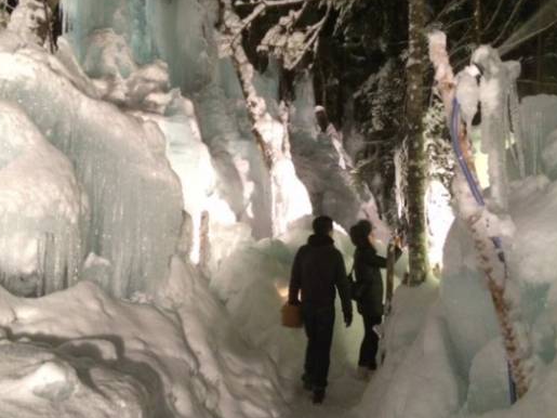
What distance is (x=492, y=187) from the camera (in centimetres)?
335

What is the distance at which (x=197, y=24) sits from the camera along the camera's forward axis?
13.5m

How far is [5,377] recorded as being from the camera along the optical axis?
2.90 metres

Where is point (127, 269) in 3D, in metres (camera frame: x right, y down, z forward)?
(-1.53, 0.61, 5.59)

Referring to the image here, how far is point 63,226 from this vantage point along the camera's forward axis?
4639mm

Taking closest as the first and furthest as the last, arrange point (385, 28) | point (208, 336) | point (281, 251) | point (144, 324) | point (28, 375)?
point (28, 375) < point (144, 324) < point (208, 336) < point (281, 251) < point (385, 28)

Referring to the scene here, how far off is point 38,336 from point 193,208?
6016 mm

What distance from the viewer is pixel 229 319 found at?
7.08 m

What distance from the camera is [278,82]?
56.5ft

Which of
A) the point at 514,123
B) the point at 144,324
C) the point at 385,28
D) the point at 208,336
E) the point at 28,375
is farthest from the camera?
the point at 385,28

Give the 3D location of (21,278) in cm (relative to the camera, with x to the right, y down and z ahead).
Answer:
(-203, 55, 436)

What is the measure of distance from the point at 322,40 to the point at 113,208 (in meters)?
15.7

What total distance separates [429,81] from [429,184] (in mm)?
2700

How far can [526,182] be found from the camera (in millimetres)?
4548

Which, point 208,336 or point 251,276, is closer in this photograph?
point 208,336

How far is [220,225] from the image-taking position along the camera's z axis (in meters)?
10.4

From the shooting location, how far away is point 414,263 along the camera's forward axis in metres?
7.57

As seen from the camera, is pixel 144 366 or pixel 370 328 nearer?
pixel 144 366

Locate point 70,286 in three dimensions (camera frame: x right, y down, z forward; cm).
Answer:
(-180, 67, 478)

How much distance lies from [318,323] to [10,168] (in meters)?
3.39

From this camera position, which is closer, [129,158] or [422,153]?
[129,158]

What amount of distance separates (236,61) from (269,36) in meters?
2.59

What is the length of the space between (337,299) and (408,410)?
5.06m
